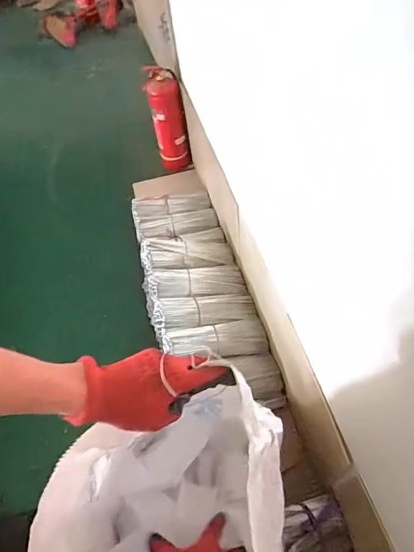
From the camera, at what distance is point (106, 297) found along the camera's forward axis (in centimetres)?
192.8

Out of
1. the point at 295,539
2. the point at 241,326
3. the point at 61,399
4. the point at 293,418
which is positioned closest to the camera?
the point at 61,399

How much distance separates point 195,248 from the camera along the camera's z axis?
1.425 metres

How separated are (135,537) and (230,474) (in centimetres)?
17.0

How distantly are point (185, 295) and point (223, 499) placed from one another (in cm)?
72.7

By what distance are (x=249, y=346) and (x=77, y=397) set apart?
0.893 metres

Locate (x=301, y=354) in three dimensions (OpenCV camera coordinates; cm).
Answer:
(27.7, 23.1, 118.4)

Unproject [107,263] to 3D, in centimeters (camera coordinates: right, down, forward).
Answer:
(-48.3, -6.0, 195.7)

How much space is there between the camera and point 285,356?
1.214 meters

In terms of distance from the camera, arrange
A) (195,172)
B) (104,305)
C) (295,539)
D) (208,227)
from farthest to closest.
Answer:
(104,305), (195,172), (208,227), (295,539)

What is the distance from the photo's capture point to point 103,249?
1965 mm

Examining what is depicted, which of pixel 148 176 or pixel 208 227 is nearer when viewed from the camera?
pixel 208 227

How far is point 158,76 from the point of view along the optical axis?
58.15 inches

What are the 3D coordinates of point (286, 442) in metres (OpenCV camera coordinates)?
(0.218, 0.455, 1.105)

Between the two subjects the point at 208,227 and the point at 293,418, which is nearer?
the point at 293,418

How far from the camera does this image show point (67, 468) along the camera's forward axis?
451 millimetres

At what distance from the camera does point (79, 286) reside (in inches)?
76.75

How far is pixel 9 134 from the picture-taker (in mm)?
2036

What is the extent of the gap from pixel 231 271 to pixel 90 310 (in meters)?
0.855

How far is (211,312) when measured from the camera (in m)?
1.269

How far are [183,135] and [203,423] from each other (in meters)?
1.245

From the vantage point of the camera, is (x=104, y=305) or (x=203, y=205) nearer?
(x=203, y=205)

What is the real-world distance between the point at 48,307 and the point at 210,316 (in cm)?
102.1
